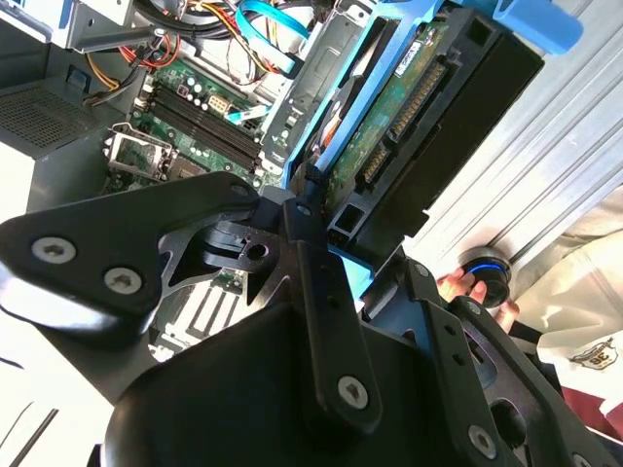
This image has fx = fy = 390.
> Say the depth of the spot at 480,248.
Roughly 49.6cm from the viewpoint.
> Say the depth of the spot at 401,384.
Roughly 8.2cm from the viewpoint.
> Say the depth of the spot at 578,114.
Roughly 40.6cm from the viewpoint.
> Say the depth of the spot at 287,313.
Roughly 8.4cm from the viewpoint.
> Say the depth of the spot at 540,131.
Roughly 41.9cm from the viewpoint.
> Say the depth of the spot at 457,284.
Roughly 48.1cm from the viewpoint.
